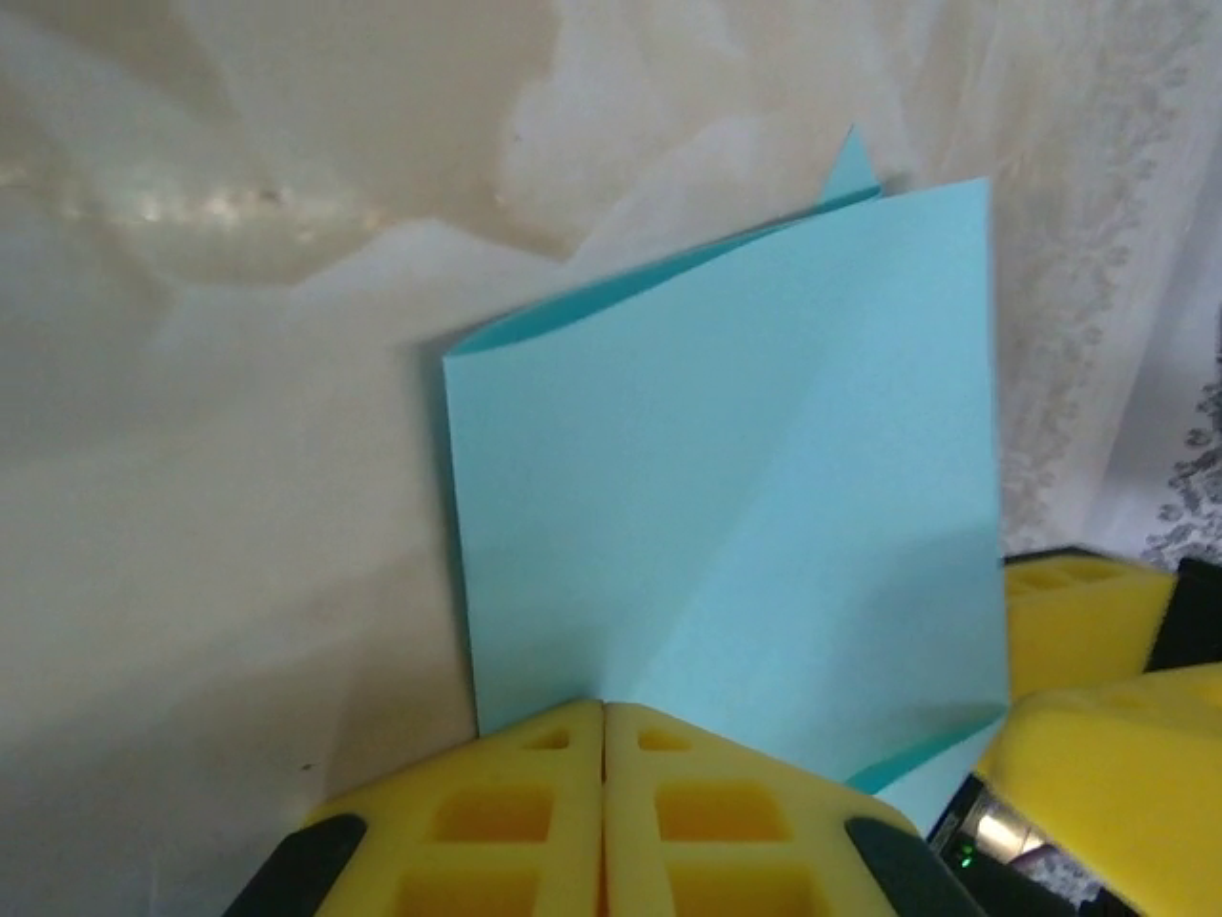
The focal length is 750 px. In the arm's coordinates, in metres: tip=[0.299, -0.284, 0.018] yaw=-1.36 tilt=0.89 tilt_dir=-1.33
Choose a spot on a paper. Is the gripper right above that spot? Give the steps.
Paper: at (722, 447)
Where the gripper would land: (585, 727)
Offset right in the picture: about 0.020 m
Offset up in the picture: about 0.032 m
Picture right, in the arm's axes = (cos(yaw), sin(yaw)) = (cos(-1.36), sin(-1.36)) = (0.209, -0.978)
Picture up, in the arm's axes = (-sin(yaw), cos(yaw)) = (0.978, 0.209)
Move = offset right * picture right + offset up * picture up = 0.020 * (0.209, -0.978) + 0.032 * (0.978, 0.209) = (0.035, -0.013) m
Target = tip + move = (0.299, -0.284) + (0.035, -0.013) = (0.334, -0.297) m
Length of the move = sqrt(0.035^2 + (-0.013)^2) = 0.037 m
Lined up (within 0.02 m)? 0.037 >= 0.02, so no
